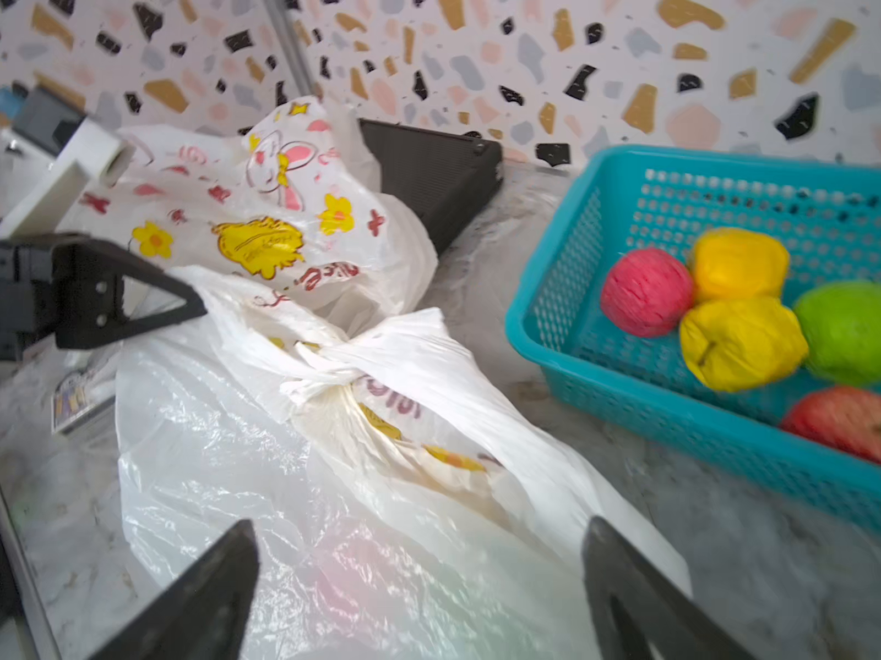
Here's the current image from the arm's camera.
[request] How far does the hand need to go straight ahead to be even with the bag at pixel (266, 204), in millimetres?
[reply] 256 mm ahead.
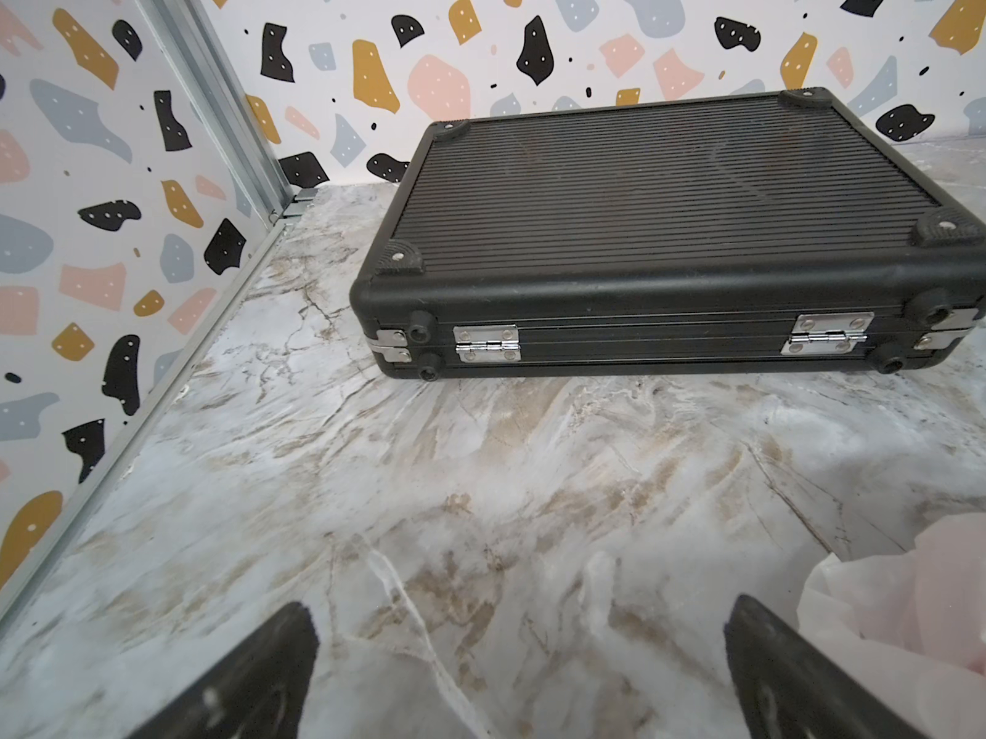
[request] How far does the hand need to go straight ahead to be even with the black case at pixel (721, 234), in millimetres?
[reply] 141 mm ahead.
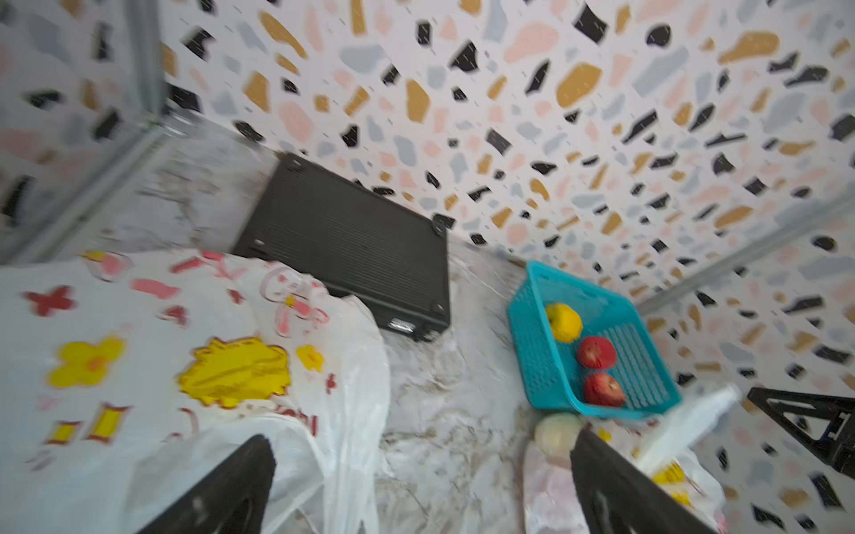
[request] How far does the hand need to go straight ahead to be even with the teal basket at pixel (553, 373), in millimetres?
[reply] 280 mm ahead.
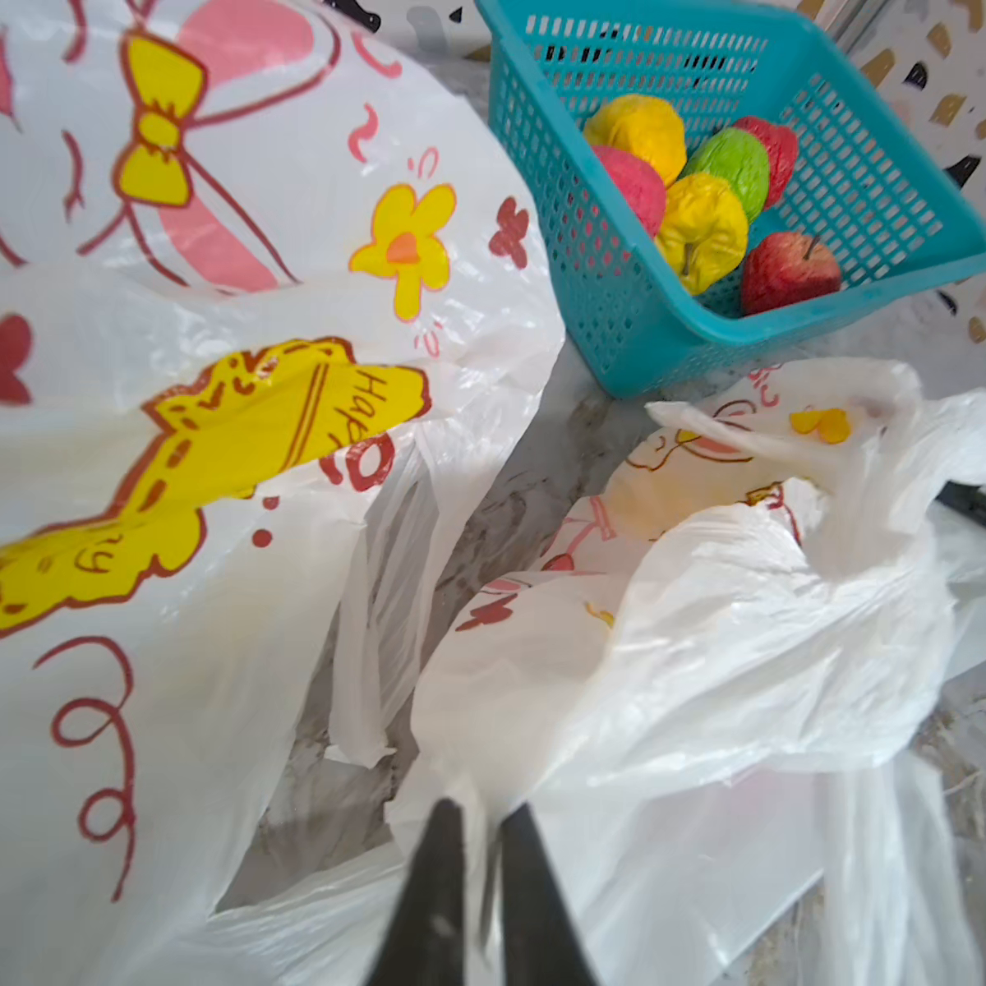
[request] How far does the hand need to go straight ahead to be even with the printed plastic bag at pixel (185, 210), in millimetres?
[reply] 70 mm ahead.
